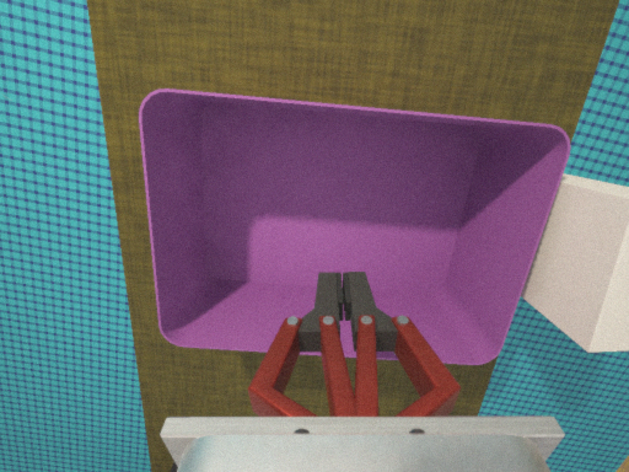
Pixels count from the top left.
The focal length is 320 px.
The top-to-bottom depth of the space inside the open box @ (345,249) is 98 mm.
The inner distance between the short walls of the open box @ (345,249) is 237 mm.
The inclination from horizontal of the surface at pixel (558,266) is 90°.
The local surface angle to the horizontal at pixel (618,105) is 0°.
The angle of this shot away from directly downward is 20°.
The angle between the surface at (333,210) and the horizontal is 0°.
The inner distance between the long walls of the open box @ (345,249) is 162 mm.
